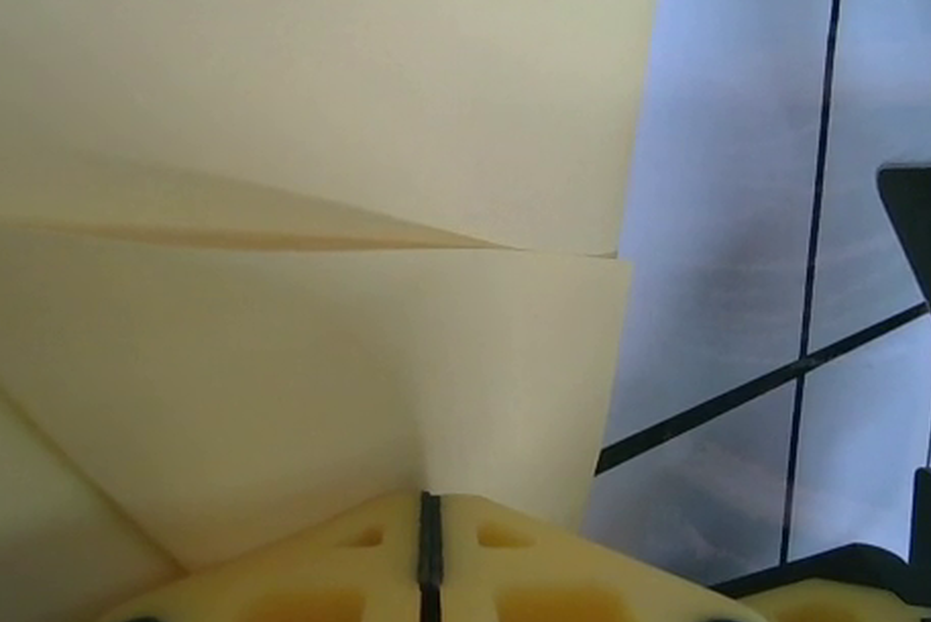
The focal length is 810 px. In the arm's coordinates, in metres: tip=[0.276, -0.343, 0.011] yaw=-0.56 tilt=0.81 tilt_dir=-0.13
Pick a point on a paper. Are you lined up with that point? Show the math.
Paper: pixel (208, 68)
Going straight down, the gripper lands at: (415, 522)
Offset right in the image ≈ -0.024 m
Offset up in the image ≈ 0.052 m
Image right, in the arm's axes = (cos(yaw), sin(yaw)) = (cos(-0.56), sin(-0.56)) = (0.847, -0.531)
Image up, in the arm's axes = (-sin(yaw), cos(yaw)) = (0.531, 0.847)
Move = offset right · image right + offset up · image up = -0.024 · (0.847, -0.531) + 0.052 · (0.531, 0.847) = (0.007, 0.057) m
Target = tip + move = (0.276, -0.343) + (0.007, 0.057) = (0.283, -0.286) m
Distance to move = √(0.007² + 0.057²) = 0.057 m
Lined up (within 0.02 m)? 0.057 ≥ 0.02, so no
